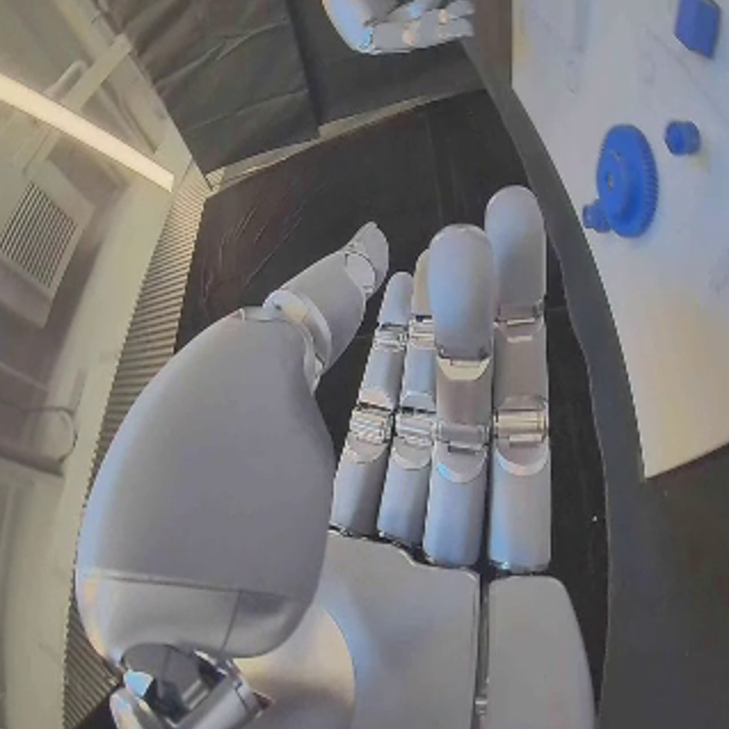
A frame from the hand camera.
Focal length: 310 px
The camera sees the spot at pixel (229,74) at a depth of 38.3 in.
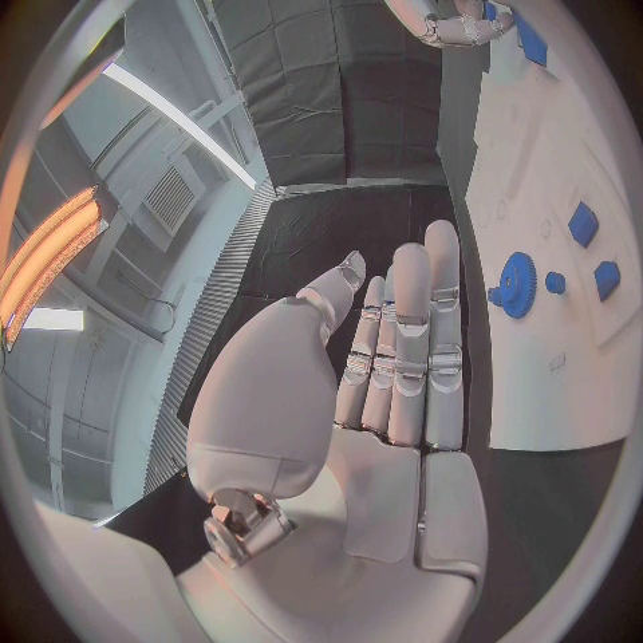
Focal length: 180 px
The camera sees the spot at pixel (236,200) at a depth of 68.0 in.
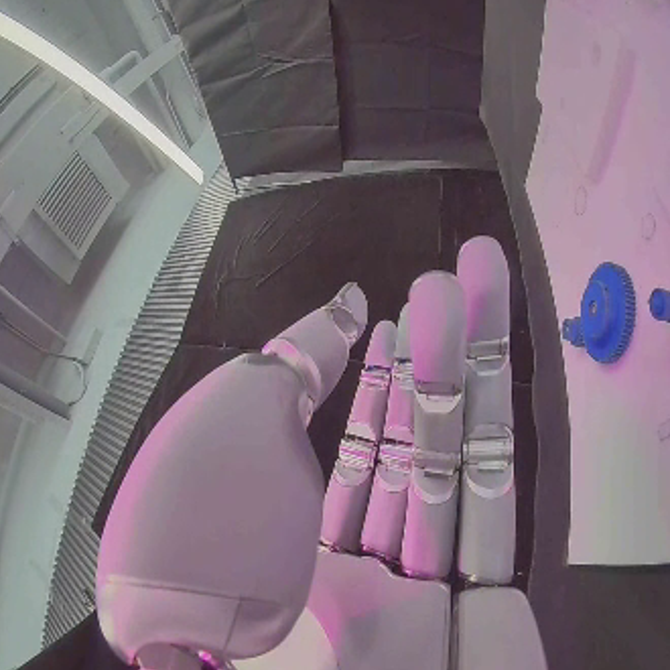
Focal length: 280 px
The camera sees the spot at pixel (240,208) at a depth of 56.6 in.
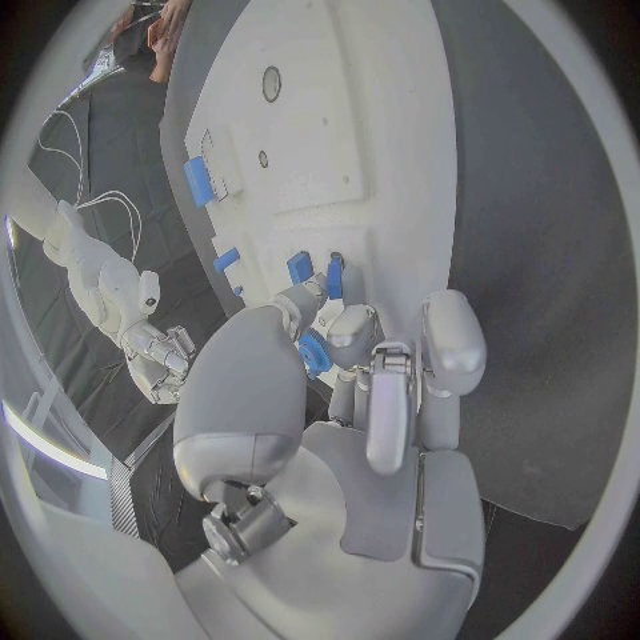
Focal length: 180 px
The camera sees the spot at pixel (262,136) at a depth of 4.6 in.
